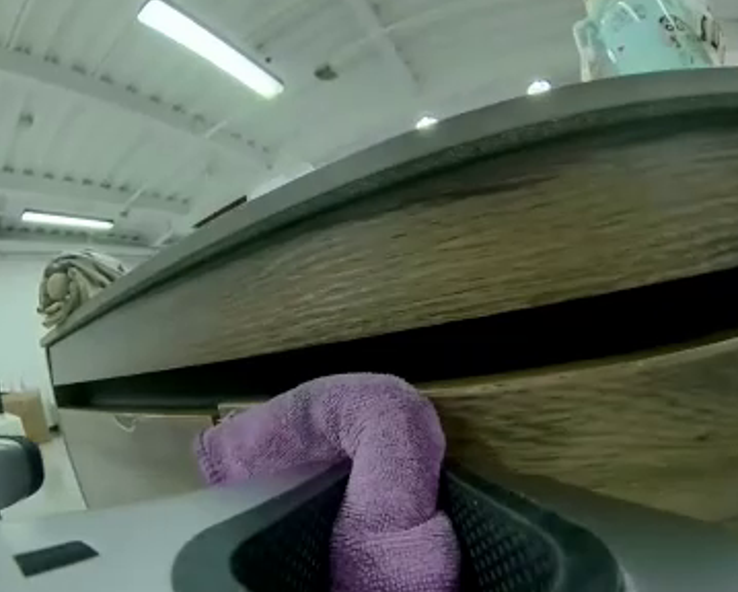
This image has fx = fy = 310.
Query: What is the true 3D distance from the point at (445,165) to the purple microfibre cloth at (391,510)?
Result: approximately 11.1 centimetres
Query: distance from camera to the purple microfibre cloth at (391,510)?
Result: approximately 7.8 centimetres
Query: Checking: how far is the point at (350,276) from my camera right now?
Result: approximately 11.9 centimetres
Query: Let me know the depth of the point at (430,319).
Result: approximately 10.6 centimetres
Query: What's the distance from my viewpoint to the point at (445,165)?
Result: approximately 10.1 centimetres
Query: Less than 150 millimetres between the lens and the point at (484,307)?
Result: yep
